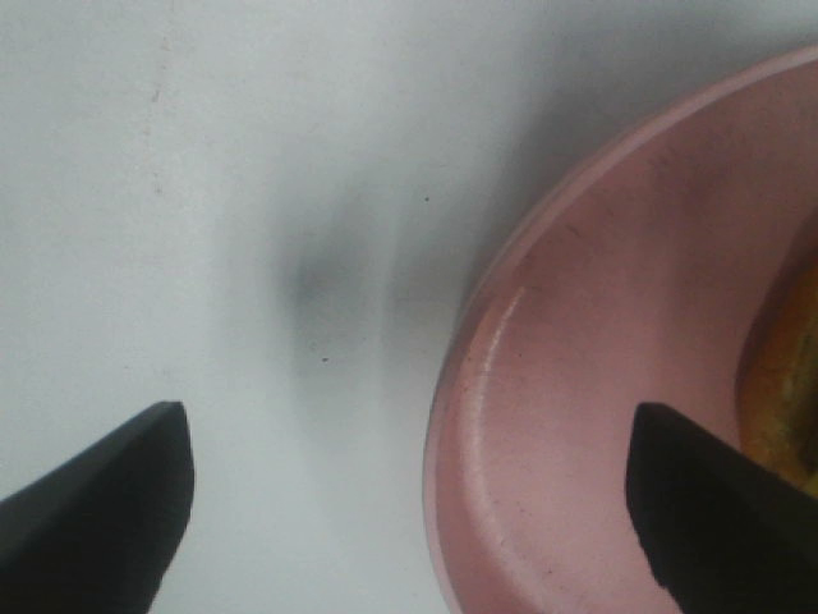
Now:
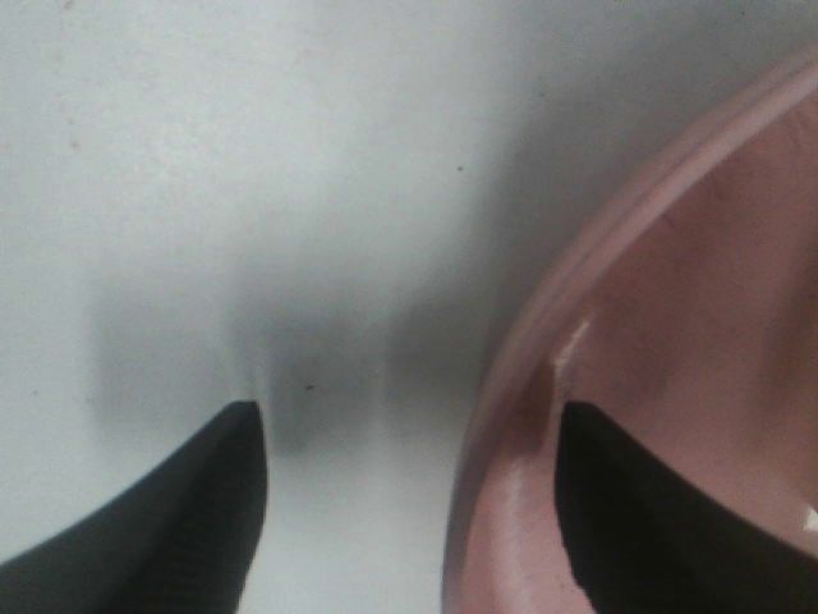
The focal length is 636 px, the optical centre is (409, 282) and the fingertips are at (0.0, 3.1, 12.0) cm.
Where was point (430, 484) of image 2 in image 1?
[410, 421]
